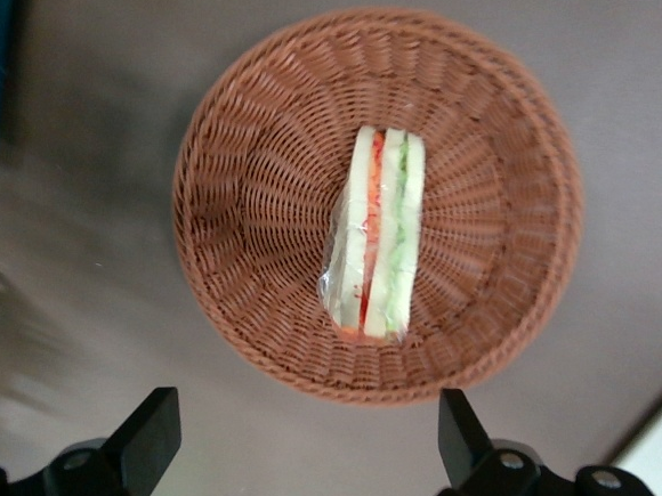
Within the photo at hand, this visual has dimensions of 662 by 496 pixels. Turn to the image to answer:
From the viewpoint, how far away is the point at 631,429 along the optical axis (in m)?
0.388

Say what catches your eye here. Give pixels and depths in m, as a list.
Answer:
- white triangular sandwich (373,233): 0.284 m
- reddish-brown wicker basket (252,110): 0.331 m

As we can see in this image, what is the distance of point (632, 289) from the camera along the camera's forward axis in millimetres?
353

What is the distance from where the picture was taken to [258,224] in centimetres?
37.3

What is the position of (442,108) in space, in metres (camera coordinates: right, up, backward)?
(0.083, 0.103, -0.326)

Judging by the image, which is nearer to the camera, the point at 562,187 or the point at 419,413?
the point at 562,187

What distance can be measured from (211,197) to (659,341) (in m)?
0.389

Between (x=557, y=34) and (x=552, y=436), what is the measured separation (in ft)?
1.128

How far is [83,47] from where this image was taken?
1.191 feet

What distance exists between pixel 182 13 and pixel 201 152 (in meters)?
0.115

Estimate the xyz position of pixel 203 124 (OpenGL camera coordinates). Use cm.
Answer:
(-8.9, 8.6, -31.2)

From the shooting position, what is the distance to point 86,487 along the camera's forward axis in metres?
0.095

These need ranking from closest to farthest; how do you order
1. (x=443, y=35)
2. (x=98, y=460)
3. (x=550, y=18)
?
(x=98, y=460) → (x=443, y=35) → (x=550, y=18)

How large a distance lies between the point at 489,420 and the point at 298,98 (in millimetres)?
333

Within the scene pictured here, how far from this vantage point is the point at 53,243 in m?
0.420

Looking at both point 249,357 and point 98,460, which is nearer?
point 98,460

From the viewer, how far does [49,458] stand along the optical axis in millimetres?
502

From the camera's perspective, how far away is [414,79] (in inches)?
12.64
